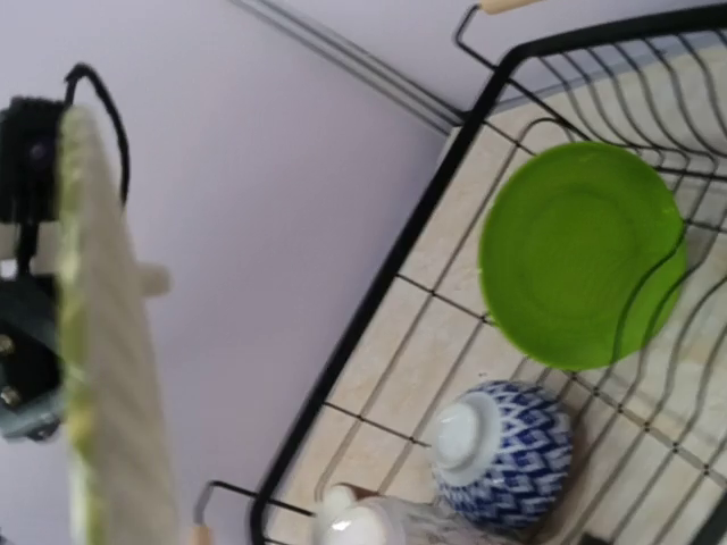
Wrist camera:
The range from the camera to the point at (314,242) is 82.2 cm.
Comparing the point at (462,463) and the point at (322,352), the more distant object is the point at (322,352).
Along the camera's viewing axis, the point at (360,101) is 84.0 cm out.
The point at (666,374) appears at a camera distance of 35.1 cm.
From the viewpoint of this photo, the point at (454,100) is 84.3 cm away.
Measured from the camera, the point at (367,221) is 85.2 cm away.
